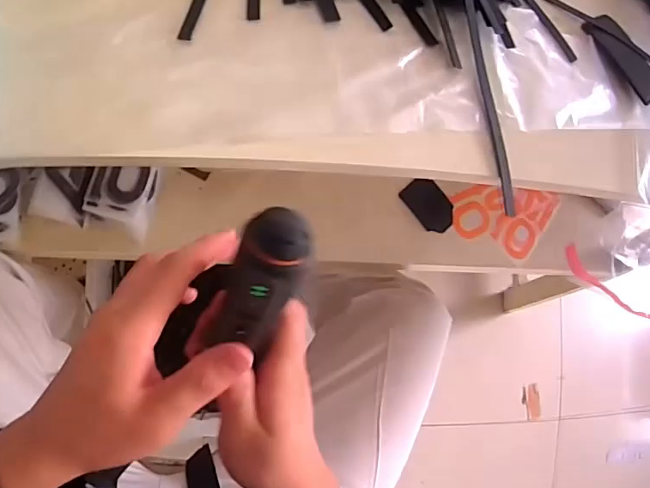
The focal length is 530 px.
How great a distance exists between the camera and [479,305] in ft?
3.907

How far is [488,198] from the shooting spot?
0.794 meters

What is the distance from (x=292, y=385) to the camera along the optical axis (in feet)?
0.964

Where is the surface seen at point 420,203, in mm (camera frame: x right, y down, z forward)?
(143, -57, 765)

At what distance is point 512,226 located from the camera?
2.529 feet

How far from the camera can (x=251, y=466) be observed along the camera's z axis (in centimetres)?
28.6

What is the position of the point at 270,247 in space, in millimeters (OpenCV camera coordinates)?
(-25, 2, 237)

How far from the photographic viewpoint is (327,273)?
809mm

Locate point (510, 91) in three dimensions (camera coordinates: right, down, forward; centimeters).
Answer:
(16.0, -11.8, 40.0)

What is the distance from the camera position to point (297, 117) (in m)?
0.350

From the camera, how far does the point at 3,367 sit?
1.493ft

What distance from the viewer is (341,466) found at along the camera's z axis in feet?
1.622
